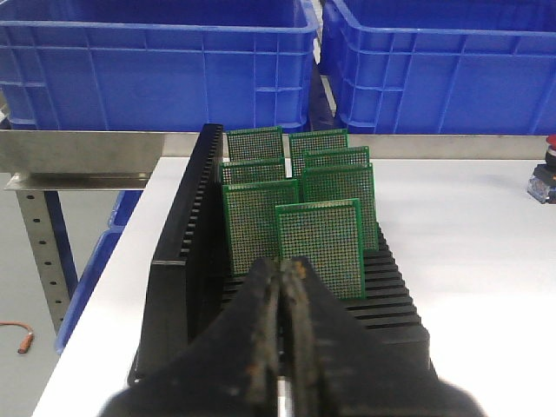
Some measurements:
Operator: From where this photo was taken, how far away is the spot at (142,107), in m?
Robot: 0.578 metres
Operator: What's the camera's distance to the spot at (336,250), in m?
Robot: 0.314 metres
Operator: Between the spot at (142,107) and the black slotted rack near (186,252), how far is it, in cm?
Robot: 37.2 centimetres
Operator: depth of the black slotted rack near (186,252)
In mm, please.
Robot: 262 millimetres
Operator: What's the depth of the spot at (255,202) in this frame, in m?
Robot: 0.343 metres
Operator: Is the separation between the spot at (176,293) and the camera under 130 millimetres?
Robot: no
